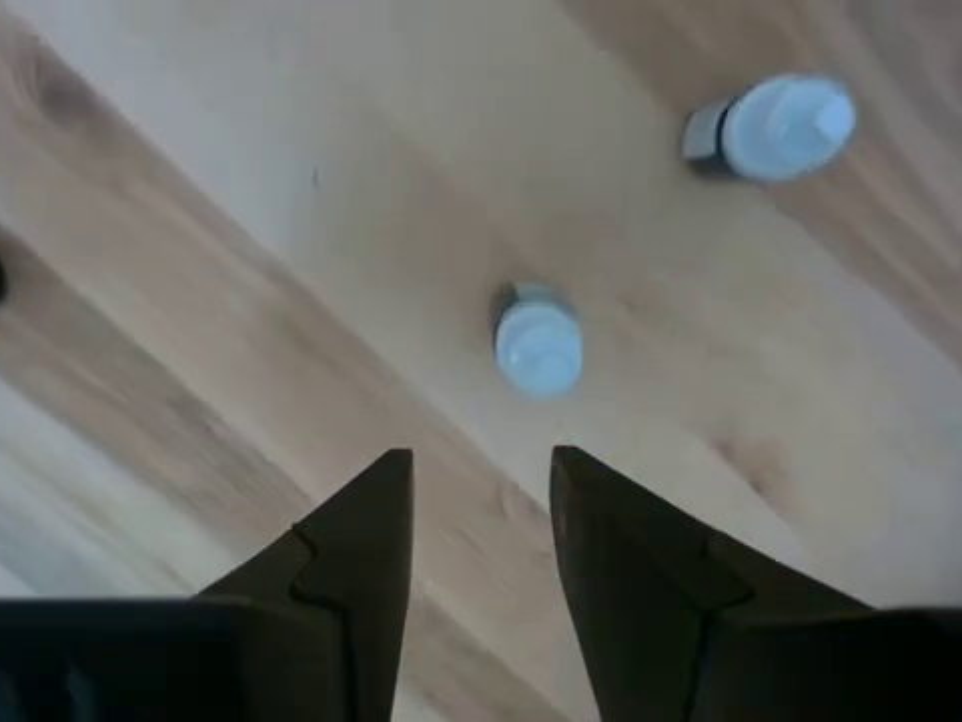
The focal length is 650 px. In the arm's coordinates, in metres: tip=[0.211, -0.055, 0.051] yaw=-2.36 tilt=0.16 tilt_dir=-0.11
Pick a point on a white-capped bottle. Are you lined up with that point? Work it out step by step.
White-capped bottle: at (538, 343)
Spot straight below the gripper: (492, 389)
Offset right in the picture: about 0.008 m
Offset up in the picture: about 0.020 m
Picture right, in the arm's axes = (cos(yaw), sin(yaw)) = (cos(-2.36), sin(-2.36)) = (-0.710, -0.704)
Picture up, in the arm's axes = (-sin(yaw), cos(yaw)) = (0.704, -0.710)
Move = offset right * picture right + offset up * picture up = 0.008 * (-0.710, -0.704) + 0.020 * (0.704, -0.710) = (0.008, -0.020) m
Goal = tip + move = (0.211, -0.055) + (0.008, -0.020) = (0.219, -0.075) m
Length of the move = sqrt(0.008^2 + (-0.020)^2) = 0.022 m
Lined up (within 0.02 m)? 0.022 >= 0.02, so no
